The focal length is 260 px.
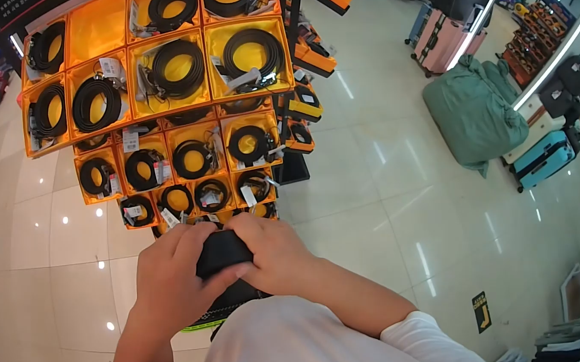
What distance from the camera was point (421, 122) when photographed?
1840 millimetres

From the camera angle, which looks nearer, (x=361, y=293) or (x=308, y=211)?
(x=361, y=293)

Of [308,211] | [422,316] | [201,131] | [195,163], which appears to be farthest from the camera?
[308,211]

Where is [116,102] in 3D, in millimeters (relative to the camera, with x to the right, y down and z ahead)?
(-334, -151, 407)

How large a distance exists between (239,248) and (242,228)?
0.024 m

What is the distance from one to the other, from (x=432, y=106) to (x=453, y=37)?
731 millimetres

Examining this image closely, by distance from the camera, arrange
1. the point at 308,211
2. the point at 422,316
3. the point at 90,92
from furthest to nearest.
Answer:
the point at 308,211 → the point at 90,92 → the point at 422,316

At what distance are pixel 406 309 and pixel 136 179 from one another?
2.343 feet

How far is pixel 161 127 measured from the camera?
24.68 inches

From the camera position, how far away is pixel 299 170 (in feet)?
5.388

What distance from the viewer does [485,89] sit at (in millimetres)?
1600

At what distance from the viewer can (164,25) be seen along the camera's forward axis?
1.258ft

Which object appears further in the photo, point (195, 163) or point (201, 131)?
point (195, 163)

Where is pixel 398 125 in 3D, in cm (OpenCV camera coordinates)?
(80.9, -41.3, 180.4)

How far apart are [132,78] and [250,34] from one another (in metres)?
0.234

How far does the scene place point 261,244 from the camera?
0.268 meters

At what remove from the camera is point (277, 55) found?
0.453 meters

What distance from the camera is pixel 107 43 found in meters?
0.395

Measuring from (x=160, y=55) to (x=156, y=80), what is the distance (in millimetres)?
51

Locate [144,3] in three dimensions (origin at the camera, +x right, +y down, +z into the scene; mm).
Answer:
(-304, -371, 389)

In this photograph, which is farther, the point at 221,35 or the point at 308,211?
the point at 308,211

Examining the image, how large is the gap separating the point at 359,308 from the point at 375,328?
4.9 centimetres

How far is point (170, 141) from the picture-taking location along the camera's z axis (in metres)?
0.647
